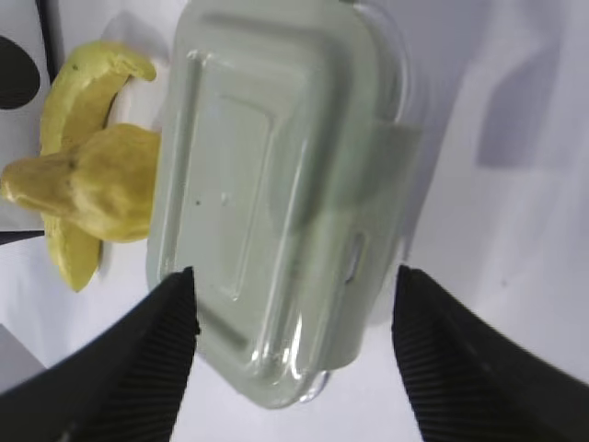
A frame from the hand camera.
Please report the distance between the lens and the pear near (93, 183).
234 mm.
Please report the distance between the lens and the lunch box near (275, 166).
145 mm.
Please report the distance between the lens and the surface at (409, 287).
105 mm.
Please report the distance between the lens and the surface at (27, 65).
344 mm.
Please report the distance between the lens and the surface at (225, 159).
161 mm.
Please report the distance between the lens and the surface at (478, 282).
166 mm.
